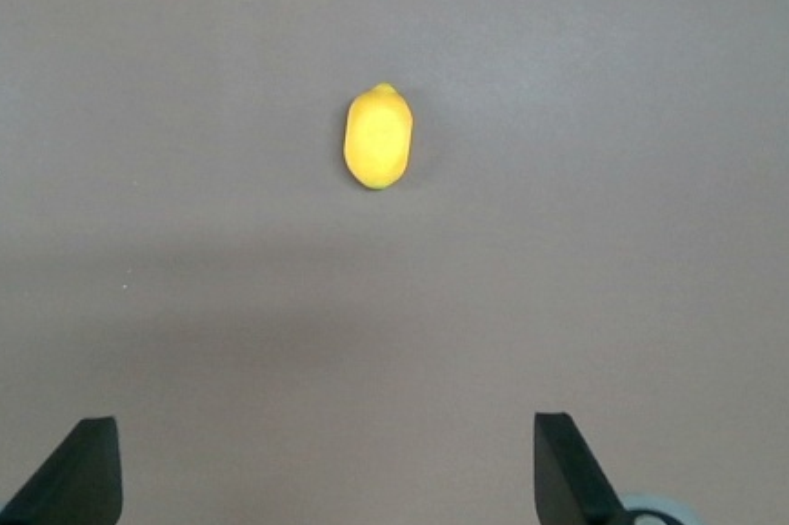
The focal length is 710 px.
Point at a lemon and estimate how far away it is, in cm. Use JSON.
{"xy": [379, 124], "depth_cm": 58.7}
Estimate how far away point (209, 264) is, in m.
0.656
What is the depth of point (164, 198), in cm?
65.3
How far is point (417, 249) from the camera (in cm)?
65.2
